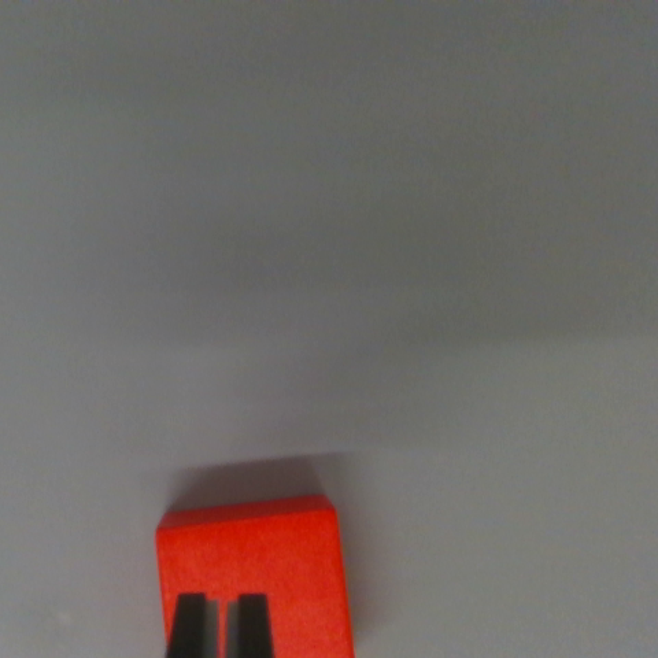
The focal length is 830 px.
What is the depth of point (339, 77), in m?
0.222
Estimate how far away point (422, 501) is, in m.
0.221
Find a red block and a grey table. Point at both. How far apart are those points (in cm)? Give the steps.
Red block: at (252, 576), depth ≈ 20.2 cm
Grey table: at (192, 247), depth ≈ 22.2 cm
Difference across the image ≈ 8.3 cm
Depth difference = 22.2 - 20.2 = 2.0 cm
Straight-line distance = sqrt(difference across the image^2 + depth difference^2) = sqrt(8.3^2 + 2.0^2) = 8.5 cm
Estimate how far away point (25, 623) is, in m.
0.221
